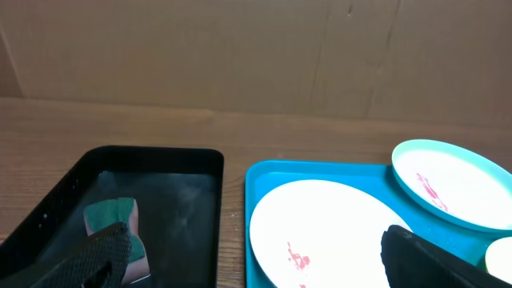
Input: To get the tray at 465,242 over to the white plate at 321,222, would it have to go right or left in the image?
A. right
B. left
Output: B
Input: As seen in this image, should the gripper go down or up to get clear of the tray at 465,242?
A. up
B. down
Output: A
